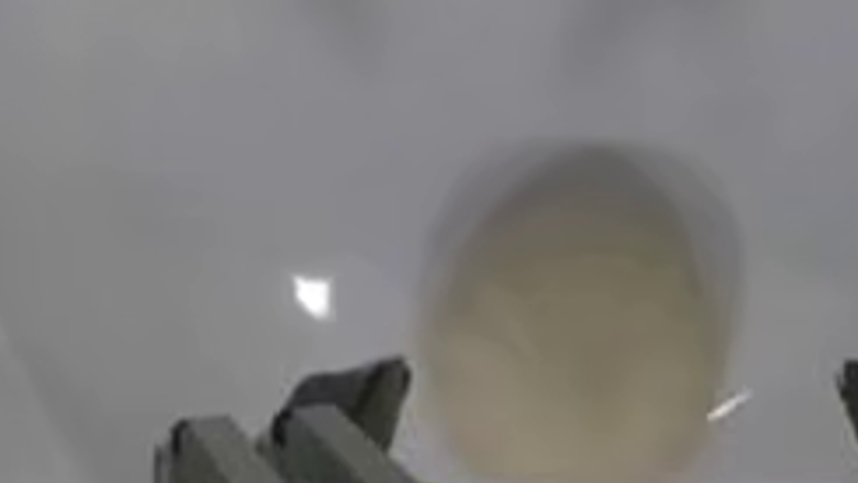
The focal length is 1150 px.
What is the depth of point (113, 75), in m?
0.304
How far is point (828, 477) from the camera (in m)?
0.327
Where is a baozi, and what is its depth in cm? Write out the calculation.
Position in the image: (569, 313)
Endpoints: (421, 318), (730, 318)
Apparent span = 730 - 421 = 309 px
Real span ≈ 8.5 cm
Distance from the camera = focal length · real span / apparent span = 1150 · 8.5 / 309 = 31.6 cm
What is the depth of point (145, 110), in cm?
30.6
